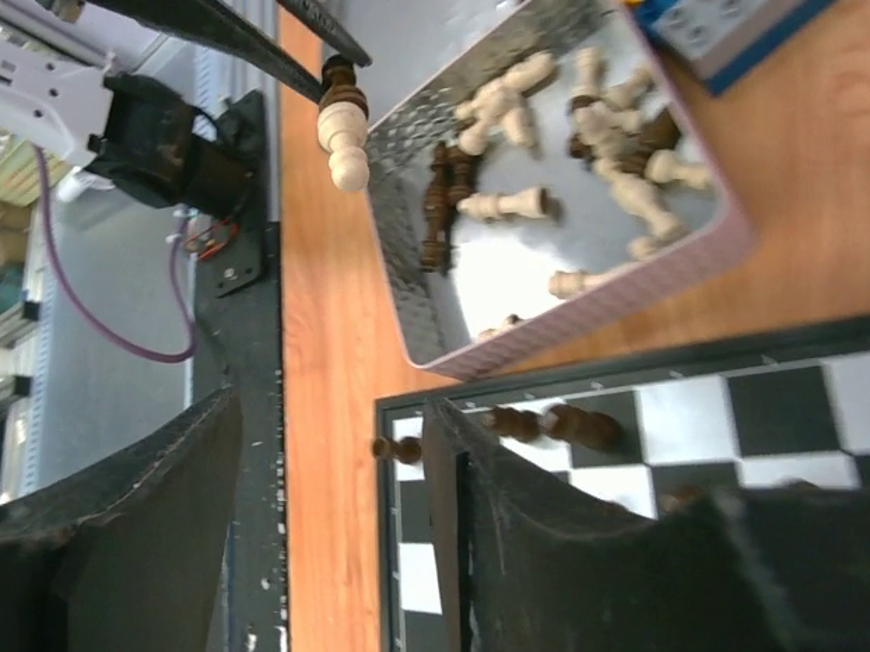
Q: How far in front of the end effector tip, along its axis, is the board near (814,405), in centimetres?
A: 4.5cm
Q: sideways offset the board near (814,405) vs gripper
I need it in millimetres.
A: Right 184mm
